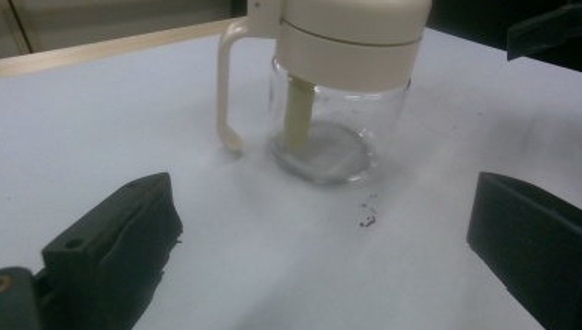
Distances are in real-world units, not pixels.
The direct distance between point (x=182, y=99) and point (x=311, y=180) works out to 0.14 metres.
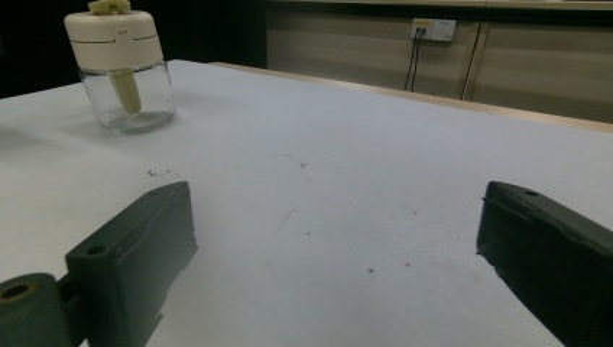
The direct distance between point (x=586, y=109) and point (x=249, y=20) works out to 1.35 metres.
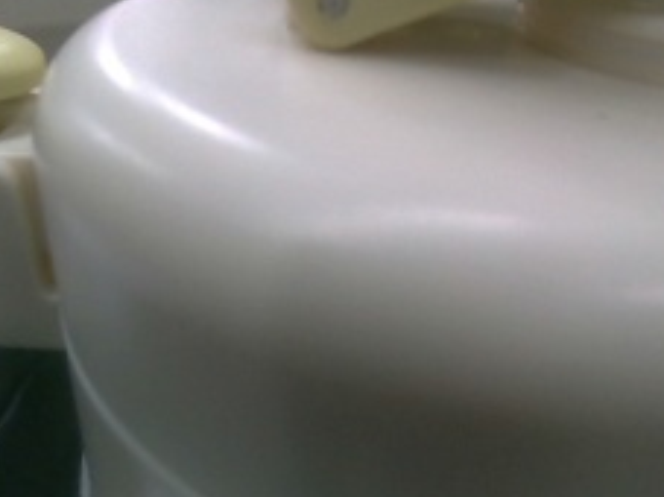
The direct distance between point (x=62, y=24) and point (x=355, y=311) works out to 1.43 metres.
